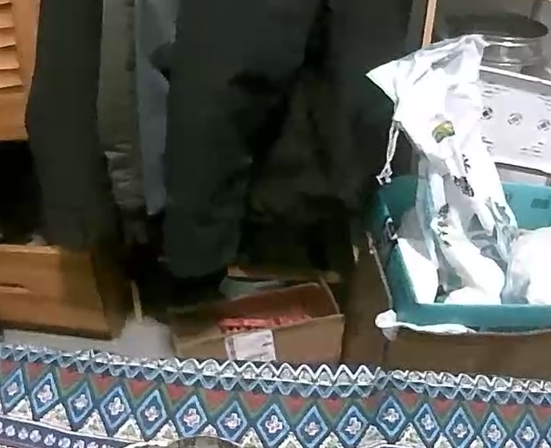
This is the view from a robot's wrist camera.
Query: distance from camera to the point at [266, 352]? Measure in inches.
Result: 32.3in.
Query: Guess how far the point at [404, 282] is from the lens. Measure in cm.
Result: 63.3cm.
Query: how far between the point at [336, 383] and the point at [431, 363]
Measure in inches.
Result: 9.6in.
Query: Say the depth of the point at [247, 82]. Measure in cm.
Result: 55.8cm.
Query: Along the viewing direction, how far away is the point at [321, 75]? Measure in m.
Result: 0.647m.
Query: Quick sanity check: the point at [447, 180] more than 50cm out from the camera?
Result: Yes.
